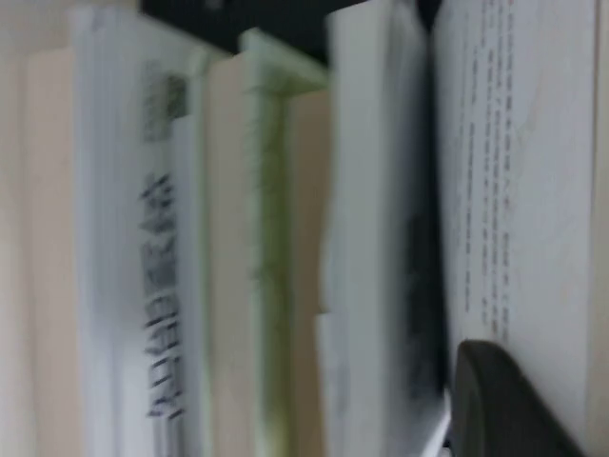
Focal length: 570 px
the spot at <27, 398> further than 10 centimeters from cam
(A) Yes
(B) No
A
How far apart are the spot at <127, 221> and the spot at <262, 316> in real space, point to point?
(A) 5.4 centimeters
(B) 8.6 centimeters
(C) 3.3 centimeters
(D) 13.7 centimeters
A
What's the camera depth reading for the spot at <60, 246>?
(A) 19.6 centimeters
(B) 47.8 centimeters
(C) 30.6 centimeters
A
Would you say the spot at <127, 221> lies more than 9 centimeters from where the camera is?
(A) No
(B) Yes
B
